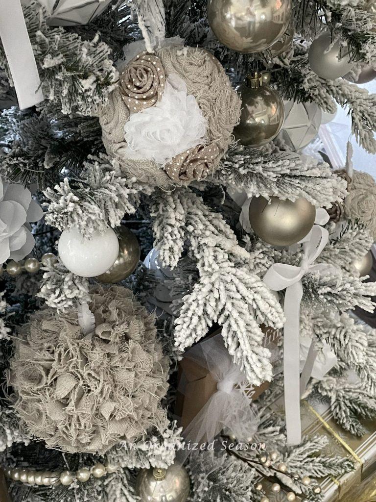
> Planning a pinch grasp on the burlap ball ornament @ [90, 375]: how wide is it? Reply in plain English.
It measures about 131 millimetres.
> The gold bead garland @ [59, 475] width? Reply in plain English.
11 millimetres, roughly.
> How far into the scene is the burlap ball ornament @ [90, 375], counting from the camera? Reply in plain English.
Around 566 millimetres.
